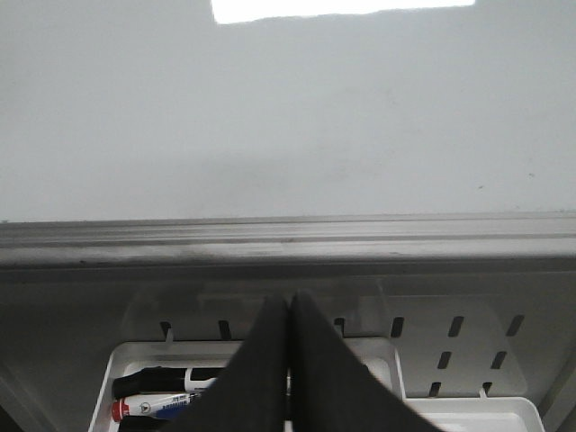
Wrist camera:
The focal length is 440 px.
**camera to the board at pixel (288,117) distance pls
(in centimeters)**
20.0 centimeters

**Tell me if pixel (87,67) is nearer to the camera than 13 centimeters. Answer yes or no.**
No

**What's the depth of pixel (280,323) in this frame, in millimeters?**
94 millimeters

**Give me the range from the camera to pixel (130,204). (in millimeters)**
197 millimeters

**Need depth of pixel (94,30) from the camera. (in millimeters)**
206 millimeters

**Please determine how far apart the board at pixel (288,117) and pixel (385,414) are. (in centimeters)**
15.4 centimeters

